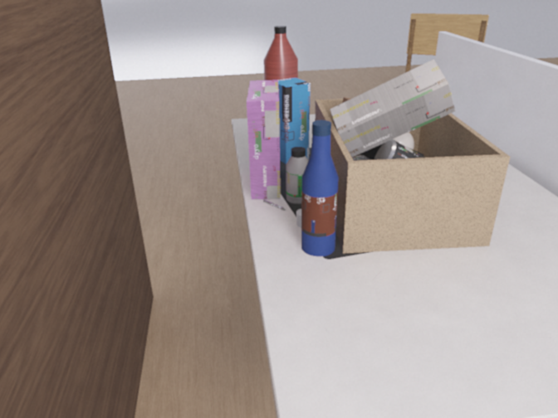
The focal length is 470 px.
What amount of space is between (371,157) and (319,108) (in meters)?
0.156

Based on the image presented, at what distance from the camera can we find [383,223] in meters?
0.807

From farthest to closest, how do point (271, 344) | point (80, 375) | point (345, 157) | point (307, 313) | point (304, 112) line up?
point (304, 112), point (80, 375), point (345, 157), point (307, 313), point (271, 344)

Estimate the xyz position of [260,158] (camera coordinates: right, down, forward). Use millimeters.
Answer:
(-39, -104, 973)

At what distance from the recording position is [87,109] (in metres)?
1.103

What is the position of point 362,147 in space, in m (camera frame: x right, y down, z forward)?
(0.160, -0.119, 0.909)

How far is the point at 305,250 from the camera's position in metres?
0.827

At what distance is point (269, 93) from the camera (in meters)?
0.965

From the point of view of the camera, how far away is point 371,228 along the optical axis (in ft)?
2.658

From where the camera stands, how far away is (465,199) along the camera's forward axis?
2.611 feet

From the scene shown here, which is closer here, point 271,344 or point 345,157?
point 271,344

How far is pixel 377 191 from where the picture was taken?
0.777 metres

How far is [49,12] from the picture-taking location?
89.0 centimetres

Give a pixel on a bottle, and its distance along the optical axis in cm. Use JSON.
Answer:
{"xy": [319, 195], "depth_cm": 76.5}

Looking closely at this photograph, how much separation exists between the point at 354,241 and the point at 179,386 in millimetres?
911

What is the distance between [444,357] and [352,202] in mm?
278

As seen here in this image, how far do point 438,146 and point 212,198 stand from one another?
5.616 feet

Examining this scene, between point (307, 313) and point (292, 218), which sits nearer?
point (307, 313)

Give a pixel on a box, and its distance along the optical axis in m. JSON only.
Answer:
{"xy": [263, 139], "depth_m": 0.953}
